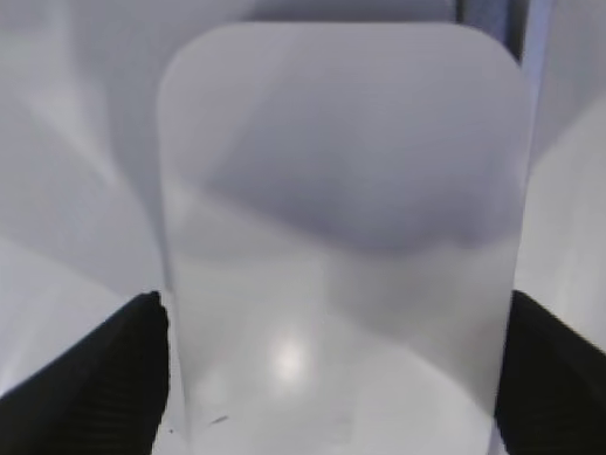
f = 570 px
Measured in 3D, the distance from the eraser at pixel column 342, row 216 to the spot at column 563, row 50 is 66 mm.
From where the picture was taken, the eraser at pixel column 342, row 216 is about 99 mm away.
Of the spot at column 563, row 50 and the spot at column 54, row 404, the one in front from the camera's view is the spot at column 54, row 404.
